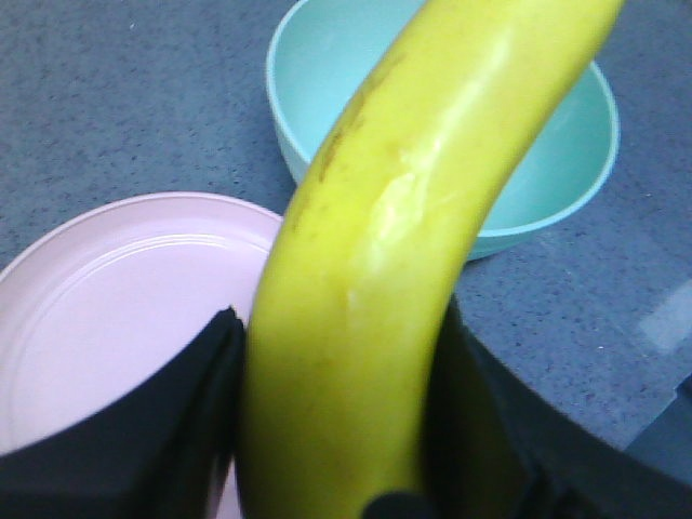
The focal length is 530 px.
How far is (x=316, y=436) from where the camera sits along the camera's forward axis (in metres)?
0.10

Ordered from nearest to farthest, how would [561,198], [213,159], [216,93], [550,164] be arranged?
1. [561,198]
2. [550,164]
3. [213,159]
4. [216,93]

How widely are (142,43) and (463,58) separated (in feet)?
1.24

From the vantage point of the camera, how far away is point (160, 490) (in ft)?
0.23

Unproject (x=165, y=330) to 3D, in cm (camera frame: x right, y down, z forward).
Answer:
(-10.0, 5.2, 29.3)

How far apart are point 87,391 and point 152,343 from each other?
0.04m

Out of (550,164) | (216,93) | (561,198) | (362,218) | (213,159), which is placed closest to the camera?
(362,218)

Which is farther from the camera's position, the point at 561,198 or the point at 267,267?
the point at 561,198

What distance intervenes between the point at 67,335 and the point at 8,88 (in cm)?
19.8

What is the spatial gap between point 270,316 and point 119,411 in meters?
0.03

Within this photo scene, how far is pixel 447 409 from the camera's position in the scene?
0.10 meters

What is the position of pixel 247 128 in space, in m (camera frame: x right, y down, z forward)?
(-0.072, -0.078, 0.385)

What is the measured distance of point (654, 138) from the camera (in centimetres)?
44.6

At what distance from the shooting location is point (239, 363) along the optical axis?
0.11 m

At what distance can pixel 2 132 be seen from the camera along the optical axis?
0.35 metres

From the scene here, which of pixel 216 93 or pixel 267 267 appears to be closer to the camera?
pixel 267 267

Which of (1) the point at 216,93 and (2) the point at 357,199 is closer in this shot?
(2) the point at 357,199

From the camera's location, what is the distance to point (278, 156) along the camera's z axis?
1.233 feet

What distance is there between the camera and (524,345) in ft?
1.07

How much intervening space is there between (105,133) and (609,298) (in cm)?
35.6

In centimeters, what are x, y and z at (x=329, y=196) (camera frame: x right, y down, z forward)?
(-0.3, -0.7, 10.0)

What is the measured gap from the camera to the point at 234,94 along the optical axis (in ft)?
1.31

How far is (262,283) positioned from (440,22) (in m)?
0.06
